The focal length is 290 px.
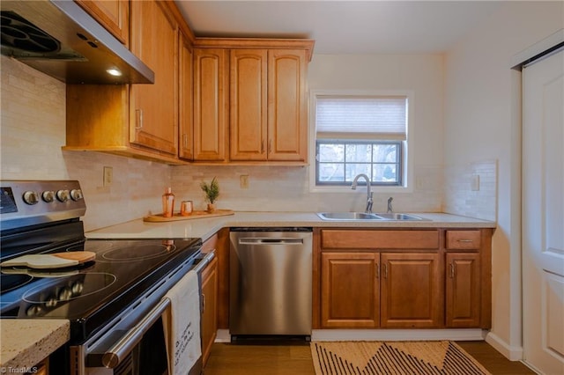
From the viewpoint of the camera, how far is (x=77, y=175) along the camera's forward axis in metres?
1.48

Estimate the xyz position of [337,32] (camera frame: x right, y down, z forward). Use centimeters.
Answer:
(45, -126, 233)

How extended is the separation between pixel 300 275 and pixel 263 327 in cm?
45

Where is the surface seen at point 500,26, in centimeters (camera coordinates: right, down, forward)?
(152, -112, 200)

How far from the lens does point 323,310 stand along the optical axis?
6.79 ft

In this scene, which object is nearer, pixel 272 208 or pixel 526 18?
pixel 526 18

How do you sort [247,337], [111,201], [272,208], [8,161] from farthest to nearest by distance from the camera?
[272,208] → [247,337] → [111,201] → [8,161]

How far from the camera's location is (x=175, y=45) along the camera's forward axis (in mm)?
1999

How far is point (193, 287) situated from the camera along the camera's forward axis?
1168 millimetres

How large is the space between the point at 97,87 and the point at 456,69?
2730mm

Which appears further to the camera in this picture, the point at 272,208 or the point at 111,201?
the point at 272,208

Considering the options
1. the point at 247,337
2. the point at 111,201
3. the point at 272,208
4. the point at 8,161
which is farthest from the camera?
the point at 272,208

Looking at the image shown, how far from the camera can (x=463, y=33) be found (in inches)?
92.3

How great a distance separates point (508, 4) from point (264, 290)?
8.36 ft

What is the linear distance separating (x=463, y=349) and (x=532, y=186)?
3.94ft

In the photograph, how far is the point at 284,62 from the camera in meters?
2.37

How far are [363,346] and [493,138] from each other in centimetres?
175

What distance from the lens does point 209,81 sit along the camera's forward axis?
235cm

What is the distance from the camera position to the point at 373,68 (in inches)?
107

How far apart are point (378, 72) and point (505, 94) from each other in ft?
3.57

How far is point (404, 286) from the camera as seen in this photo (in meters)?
2.07

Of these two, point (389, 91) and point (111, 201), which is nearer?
point (111, 201)

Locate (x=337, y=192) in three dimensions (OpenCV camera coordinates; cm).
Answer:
(52, 5, 272)
